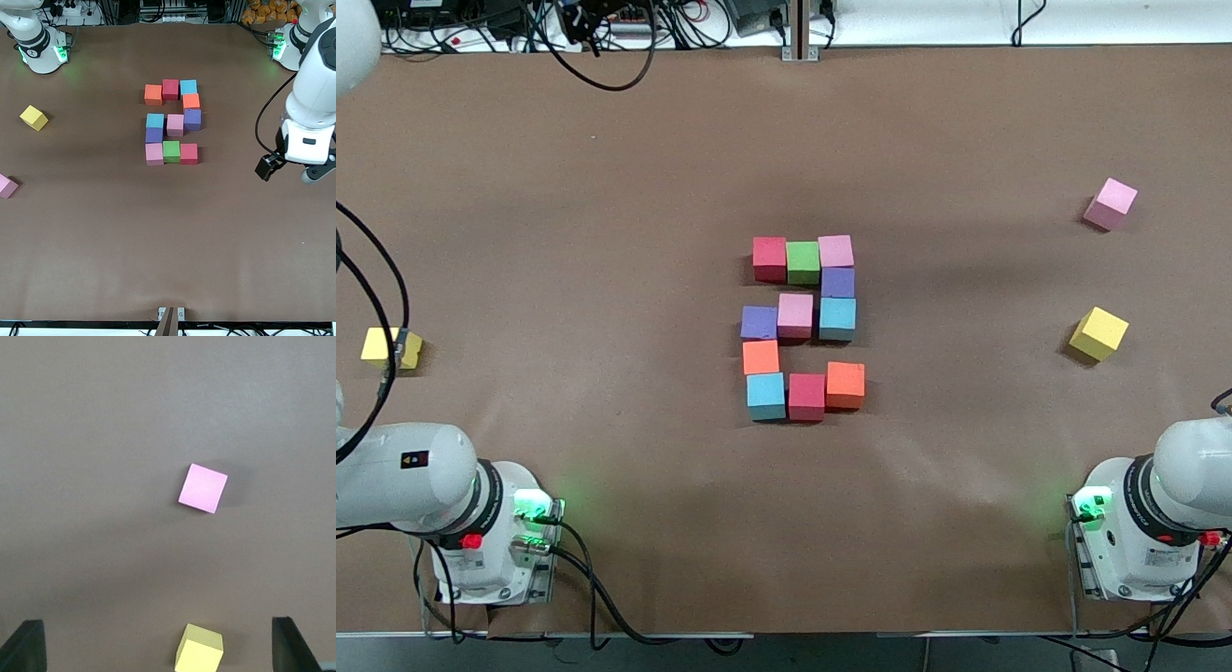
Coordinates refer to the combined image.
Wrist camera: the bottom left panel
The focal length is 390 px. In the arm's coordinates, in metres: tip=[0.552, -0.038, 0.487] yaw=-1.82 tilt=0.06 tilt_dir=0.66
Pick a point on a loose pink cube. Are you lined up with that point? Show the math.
Loose pink cube: at (203, 487)
Going straight down, the gripper lands at: (189, 501)
Offset right in the picture ~ 0.022 m
Offset up in the picture ~ 0.021 m
Picture right, in the arm's axes = (cos(yaw), sin(yaw)) = (cos(-1.82), sin(-1.82)) = (-0.247, -0.969)
Picture up, in the arm's axes = (-sin(yaw), cos(yaw)) = (0.969, -0.247)
Move = offset right * picture right + offset up * picture up = 0.022 * (-0.247, -0.969) + 0.021 * (0.969, -0.247) = (0.015, -0.027) m
Goal = tip + move = (0.552, -0.038) + (0.015, -0.027) = (0.567, -0.065) m
Length of the move = sqrt(0.015**2 + (-0.027)**2) = 0.031 m
Lined up (within 0.02 m)? 0.031 >= 0.02, so no
